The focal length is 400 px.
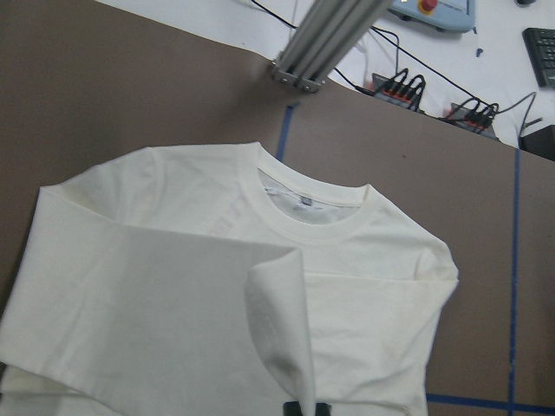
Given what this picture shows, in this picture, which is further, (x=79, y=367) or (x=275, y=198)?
(x=275, y=198)

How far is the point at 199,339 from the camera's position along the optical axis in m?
0.403

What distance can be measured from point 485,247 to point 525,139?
0.340 meters

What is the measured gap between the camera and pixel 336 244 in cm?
51.9

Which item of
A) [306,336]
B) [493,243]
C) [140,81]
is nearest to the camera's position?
[306,336]

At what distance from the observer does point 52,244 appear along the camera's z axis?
0.408m

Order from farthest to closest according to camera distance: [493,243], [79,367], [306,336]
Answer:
[493,243], [79,367], [306,336]

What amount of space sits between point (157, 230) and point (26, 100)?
19.7cm

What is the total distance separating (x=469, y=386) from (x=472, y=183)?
293 millimetres

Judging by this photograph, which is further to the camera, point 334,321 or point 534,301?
point 534,301

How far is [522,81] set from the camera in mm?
857

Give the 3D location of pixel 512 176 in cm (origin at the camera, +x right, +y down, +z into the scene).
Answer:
(38.1, -5.5, 65.2)

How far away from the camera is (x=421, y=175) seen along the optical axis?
0.589 metres

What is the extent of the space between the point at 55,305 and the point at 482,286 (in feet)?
1.794

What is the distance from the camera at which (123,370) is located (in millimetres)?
393

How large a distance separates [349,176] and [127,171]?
0.283 metres

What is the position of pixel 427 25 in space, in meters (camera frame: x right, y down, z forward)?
(0.296, -0.367, 0.798)

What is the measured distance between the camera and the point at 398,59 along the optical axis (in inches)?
29.36

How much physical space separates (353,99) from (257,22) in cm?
22.3

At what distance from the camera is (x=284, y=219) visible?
50.1 centimetres

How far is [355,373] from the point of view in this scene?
1.586 ft

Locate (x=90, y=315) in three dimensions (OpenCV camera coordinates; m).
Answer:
(-0.188, 0.106, 0.404)

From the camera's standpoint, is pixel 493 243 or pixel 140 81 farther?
pixel 493 243
